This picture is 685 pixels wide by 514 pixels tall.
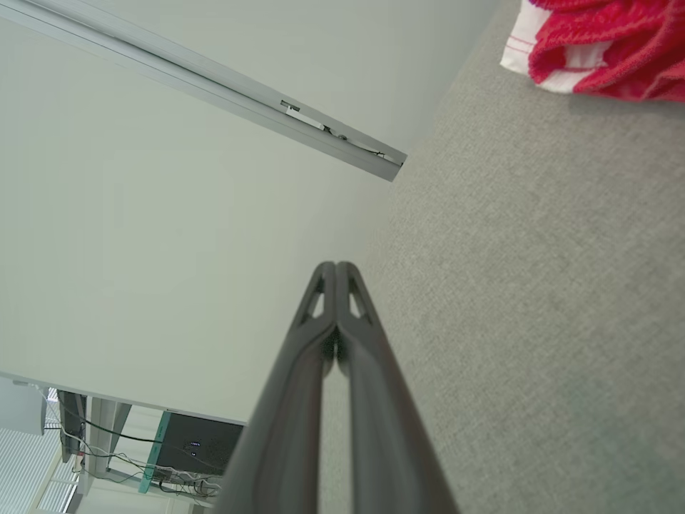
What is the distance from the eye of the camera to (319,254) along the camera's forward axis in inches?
31.21

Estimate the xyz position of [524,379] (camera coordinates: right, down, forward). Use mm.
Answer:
(82, 55, 158)

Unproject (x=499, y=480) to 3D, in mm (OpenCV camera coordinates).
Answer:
(69, 99, 154)

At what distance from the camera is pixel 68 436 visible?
1306 millimetres

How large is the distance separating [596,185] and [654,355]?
0.08 m

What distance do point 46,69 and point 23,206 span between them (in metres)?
0.29

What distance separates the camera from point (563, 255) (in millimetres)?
160

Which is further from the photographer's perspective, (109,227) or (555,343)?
(109,227)

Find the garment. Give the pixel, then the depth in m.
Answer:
(656, 43), 0.110 m

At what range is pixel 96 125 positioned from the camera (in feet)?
2.01

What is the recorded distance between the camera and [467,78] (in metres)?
0.32

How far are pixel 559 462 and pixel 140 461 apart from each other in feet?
6.62

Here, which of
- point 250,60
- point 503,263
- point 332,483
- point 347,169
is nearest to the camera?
point 503,263

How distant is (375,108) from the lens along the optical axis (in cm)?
62.6

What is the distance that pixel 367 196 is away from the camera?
2.386 feet

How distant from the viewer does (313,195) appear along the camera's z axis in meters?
0.72

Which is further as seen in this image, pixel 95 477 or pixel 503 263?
pixel 95 477

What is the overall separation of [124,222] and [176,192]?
0.14 metres
